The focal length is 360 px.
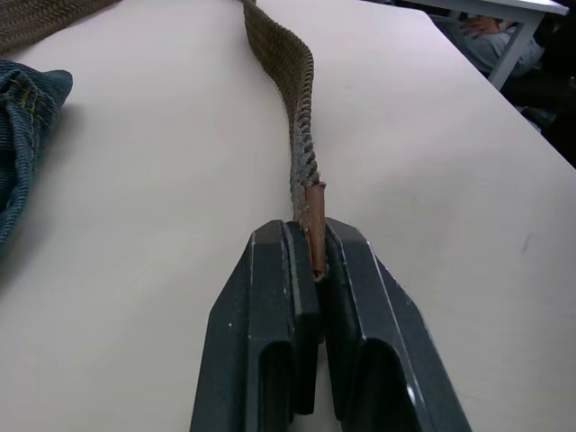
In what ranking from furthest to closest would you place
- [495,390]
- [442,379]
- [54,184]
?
[54,184], [495,390], [442,379]

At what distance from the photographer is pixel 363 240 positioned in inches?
2.94

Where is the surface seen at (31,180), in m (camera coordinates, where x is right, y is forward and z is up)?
(-0.084, 0.115, 0.011)

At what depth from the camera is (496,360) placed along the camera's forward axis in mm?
99

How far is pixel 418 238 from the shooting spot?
0.134 m

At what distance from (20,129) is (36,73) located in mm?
35

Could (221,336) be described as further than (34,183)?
No

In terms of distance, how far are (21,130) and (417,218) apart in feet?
0.487

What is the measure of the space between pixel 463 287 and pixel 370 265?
6.7 centimetres

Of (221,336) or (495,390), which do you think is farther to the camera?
(495,390)

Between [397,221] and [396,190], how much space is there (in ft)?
0.072

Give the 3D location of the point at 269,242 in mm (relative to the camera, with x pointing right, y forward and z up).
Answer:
(-4, 71, -5)

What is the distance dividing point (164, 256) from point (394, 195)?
0.097 meters

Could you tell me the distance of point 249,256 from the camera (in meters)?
0.069

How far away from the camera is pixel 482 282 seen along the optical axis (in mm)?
122

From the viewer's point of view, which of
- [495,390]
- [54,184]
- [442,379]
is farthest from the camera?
[54,184]

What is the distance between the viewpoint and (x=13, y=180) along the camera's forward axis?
113mm

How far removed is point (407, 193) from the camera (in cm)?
15.6

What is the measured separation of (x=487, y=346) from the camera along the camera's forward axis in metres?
0.102

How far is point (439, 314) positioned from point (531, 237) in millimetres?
69

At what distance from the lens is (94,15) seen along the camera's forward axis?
0.280 metres

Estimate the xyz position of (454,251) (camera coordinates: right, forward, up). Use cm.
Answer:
(6.2, 13.1, -1.4)

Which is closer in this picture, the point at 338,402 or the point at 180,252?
the point at 338,402
